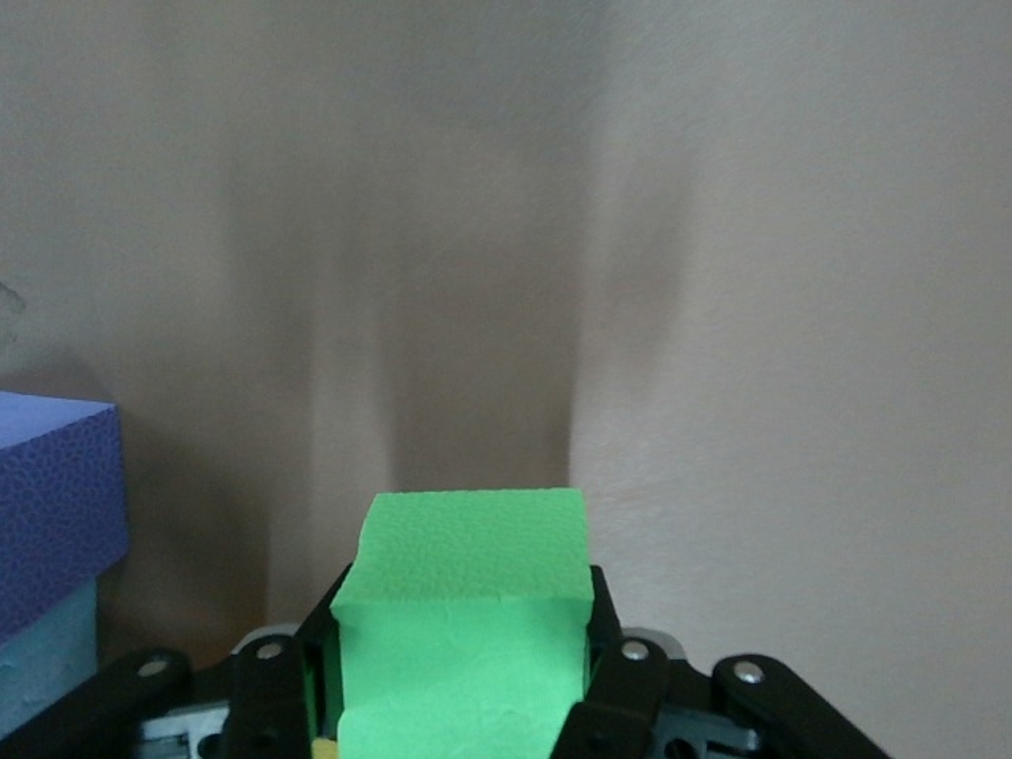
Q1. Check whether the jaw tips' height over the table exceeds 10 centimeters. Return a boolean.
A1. False

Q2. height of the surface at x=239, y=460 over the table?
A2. Around 0.0 centimeters

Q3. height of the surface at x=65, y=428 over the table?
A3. Around 2.3 centimeters

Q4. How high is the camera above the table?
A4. Around 20.1 centimeters

